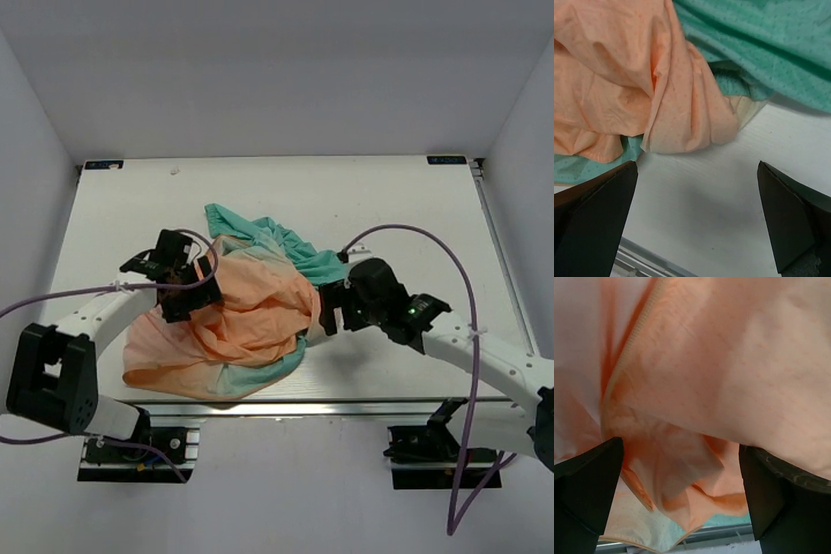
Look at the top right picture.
- Is the jacket at pixel x=608, y=75 left or right of the robot hand? Tell me briefly.
- The jacket at pixel x=608, y=75? left.
- What is the distance between the camera and the jacket at pixel x=608, y=75 in inches? Tell me briefly.
- Close to 6.3 in.
